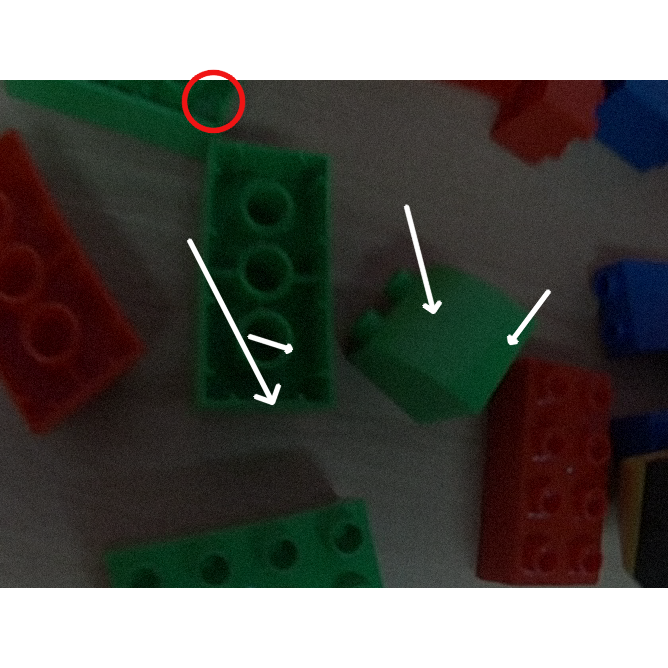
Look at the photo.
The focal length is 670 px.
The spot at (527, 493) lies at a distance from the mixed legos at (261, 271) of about 3.6 inches.
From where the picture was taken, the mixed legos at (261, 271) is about 6.4 inches away.
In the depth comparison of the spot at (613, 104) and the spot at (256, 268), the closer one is the spot at (256, 268).
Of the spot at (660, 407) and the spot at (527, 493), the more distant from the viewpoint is the spot at (660, 407).
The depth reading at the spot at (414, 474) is 7.1 inches.
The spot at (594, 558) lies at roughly 6.8 inches from the camera.
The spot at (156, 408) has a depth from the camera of 6.4 inches.
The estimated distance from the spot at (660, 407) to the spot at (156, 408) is 6.7 inches.
